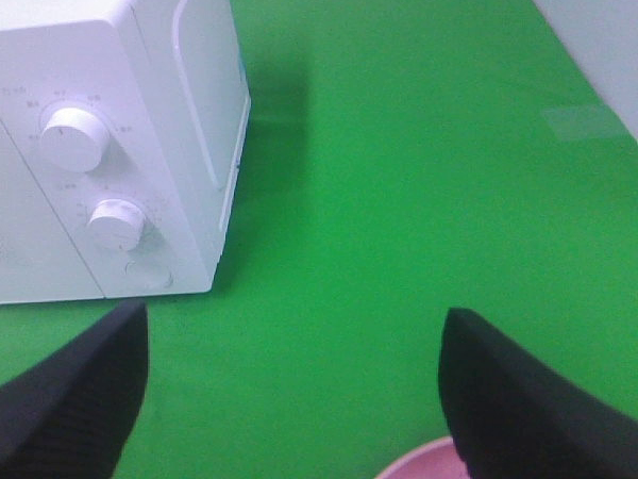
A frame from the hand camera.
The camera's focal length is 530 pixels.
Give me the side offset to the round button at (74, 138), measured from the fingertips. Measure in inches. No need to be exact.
left: 5 inches

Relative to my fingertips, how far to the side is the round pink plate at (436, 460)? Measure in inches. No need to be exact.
right: 3 inches

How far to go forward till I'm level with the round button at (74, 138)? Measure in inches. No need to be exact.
8 inches

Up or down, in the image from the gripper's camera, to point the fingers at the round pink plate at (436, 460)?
down

